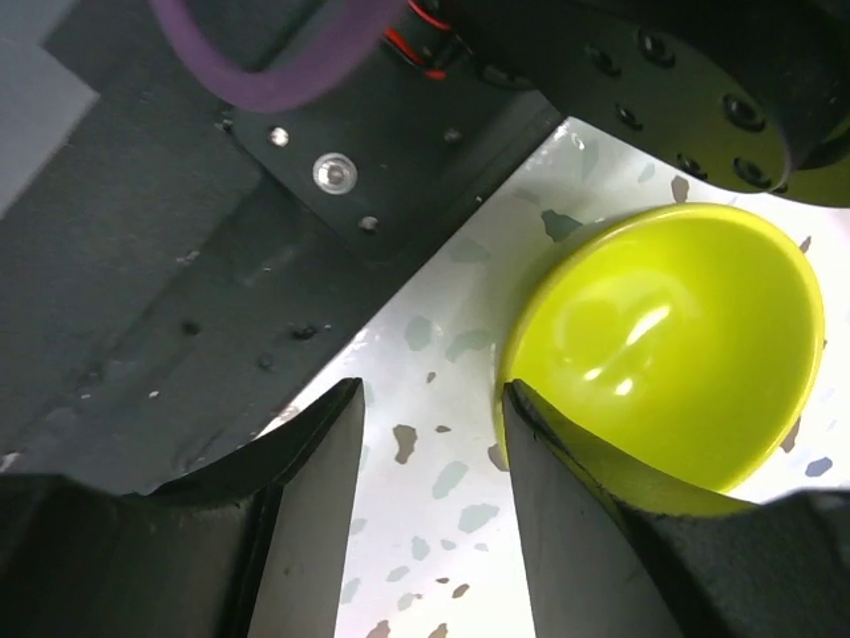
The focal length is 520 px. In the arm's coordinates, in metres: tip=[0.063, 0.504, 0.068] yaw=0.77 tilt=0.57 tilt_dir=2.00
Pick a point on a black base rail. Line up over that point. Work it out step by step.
Black base rail: at (267, 200)
Spot straight below the gripper: (400, 323)
Error right in the image ~ -0.045 m
Error up in the image ~ 0.049 m
Image right, in the arm's axes = (cos(yaw), sin(yaw)) = (cos(0.77), sin(0.77)) = (0.718, 0.696)
Image up, in the arm's axes = (-sin(yaw), cos(yaw)) = (-0.696, 0.718)
Move = error right * image right + error up * image up = -0.045 * (0.718, 0.696) + 0.049 * (-0.696, 0.718) = (-0.066, 0.004) m
New position = tip + move = (0.063, 0.504) + (-0.066, 0.004) = (-0.003, 0.508) m
Length of the move = sqrt((-0.066)**2 + 0.004**2) = 0.066 m
Lined up before the move (within 0.02 m)? 0.066 >= 0.02, so no
